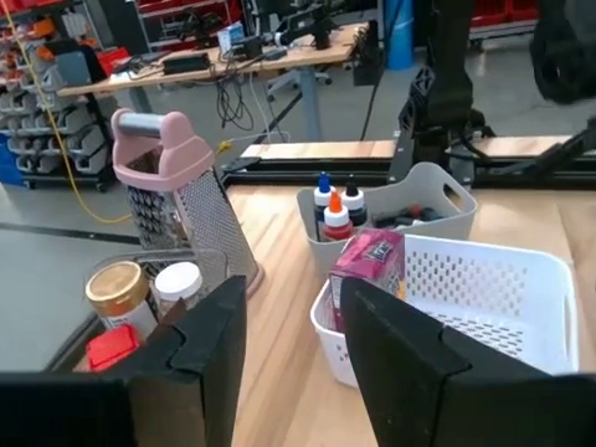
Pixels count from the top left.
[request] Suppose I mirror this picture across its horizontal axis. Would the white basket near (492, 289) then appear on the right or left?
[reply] right
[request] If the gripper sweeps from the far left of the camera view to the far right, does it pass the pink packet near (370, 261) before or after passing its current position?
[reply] after
